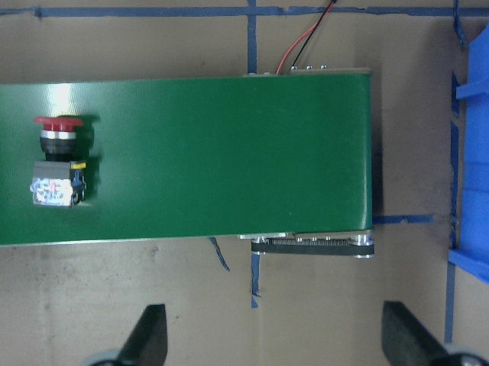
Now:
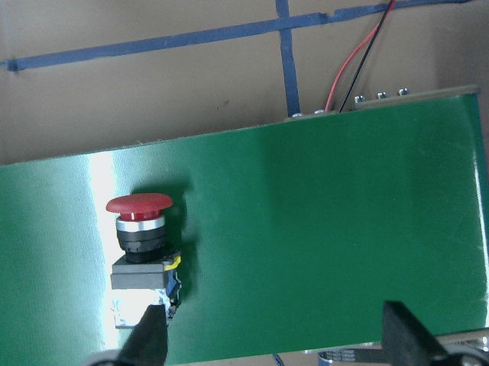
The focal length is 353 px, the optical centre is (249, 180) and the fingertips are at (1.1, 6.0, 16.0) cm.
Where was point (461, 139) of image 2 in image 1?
[356, 104]
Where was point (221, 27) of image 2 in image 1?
[205, 7]
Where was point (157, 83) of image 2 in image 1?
[151, 42]
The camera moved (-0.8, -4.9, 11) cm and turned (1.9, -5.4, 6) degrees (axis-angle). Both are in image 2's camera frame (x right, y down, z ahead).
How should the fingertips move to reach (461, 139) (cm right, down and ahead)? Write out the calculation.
In image 1: (356, 104)
Lens distortion: small
With the camera's turn undone = (356, 104) rotated by (-1.9, 5.4, -6) degrees = (384, 101)
Shift in x = 384 − 461 = -77 px
Pixels from centre = 384 − 249 = 135 px
Depth = (focal length × move right − pixels from centre × move ahead) ÷ shift = (353 × (-0.8) − 135 × 11) ÷ (-77) = (-282.4 − 1485) ÷ (-77) = -1767.4 ÷ (-77) = 23.0 cm
Right of the camera = (x − centre x) × depth ÷ focal length = (461 − 249) × 23.0 ÷ 353 = 13.8 cm
Down from the camera = (y − centre y) × depth ÷ focal length = (139 − 180) × 23.0 ÷ 353 = -2.7 cm
From the fingertips = (right, down, depth) − fingertips = (13.8, -2.7, 23.0) − (1.1, 6.0, 16.0) = (12.7, -8.7, 7.0) cm
If I closed now, would that point be between the fingertips? no
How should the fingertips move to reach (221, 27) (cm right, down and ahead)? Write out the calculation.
In image 1: (205, 7)
Lens distortion: small
With the camera's turn undone = (205, 7) rotated by (-1.9, 5.4, -6) degrees = (222, 26)
Shift in x = 222 − 221 = 1 px, too small to triangulate
Depth by eye ≈ 29.6 cm
Right of the camera = (x − centre x) × depth ÷ focal length = (221 − 249) × 29.6 ÷ 353 = -2.3 cm
Down from the camera = (y − centre y) × depth ÷ focal length = (27 − 180) × 29.6 ÷ 353 = -12.8 cm
From the fingertips = (right, down, depth) − fingertips = (-2.3, -12.8, 29.6) − (1.1, 6.0, 16.0) = (-3.4, -18.8, 13.6) cm
If I closed now, would that point be between the fingertips? no
